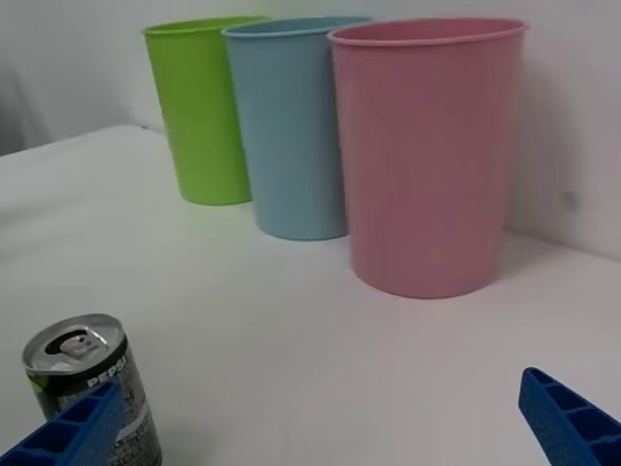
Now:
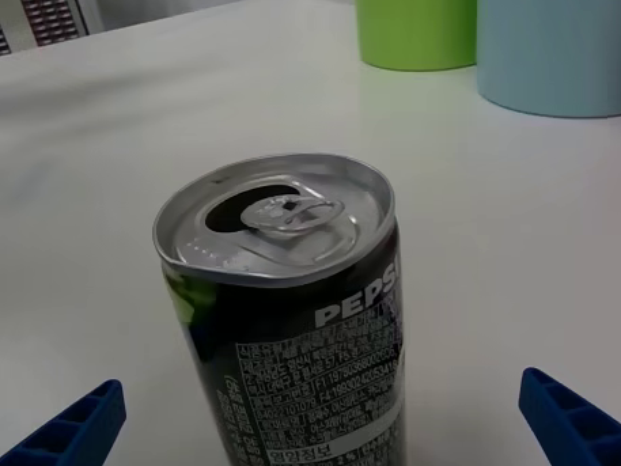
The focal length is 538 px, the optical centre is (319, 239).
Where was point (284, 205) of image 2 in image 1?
[79, 340]
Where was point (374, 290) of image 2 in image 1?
[112, 370]
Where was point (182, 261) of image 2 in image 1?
[34, 368]
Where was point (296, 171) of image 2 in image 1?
[88, 322]
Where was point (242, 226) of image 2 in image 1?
[60, 351]
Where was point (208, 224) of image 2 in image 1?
[46, 351]
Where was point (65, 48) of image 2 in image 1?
out of view
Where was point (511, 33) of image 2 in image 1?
[264, 189]
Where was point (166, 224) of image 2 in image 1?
[27, 353]
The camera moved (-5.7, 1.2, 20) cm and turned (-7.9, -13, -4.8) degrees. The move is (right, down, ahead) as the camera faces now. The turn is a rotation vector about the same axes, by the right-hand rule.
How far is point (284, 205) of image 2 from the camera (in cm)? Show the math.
Same point in image 1: (79, 340)
Lens distortion: small
With the camera's turn undone = (79, 340) rotated by (7.9, 13, 4.8) degrees = (212, 246)
Shift in x = 212 - 284 = -72 px
Pixels from centre = 212 - 319 = -107 px
Depth = (focal length * move right - pixels from centre * move ahead) / shift = (538 * (-5.7) - (-107) * 20) / (-72) = (-3066.6 - (-2140)) / (-72) = -926.6 / (-72) = 12.9 cm
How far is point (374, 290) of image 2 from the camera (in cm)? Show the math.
Same point in image 1: (112, 370)
Lens distortion: small
With the camera's turn undone = (112, 370) rotated by (7.9, 13, 4.8) degrees = (240, 277)
Shift in x = 240 - 374 = -134 px
Pixels from centre = 240 - 319 = -79 px
Depth = (focal length * move right - pixels from centre * move ahead) / shift = (538 * (-5.7) - (-79) * 20) / (-134) = (-3066.6 - (-1580)) / (-134) = -1486.6 / (-134) = 11.1 cm
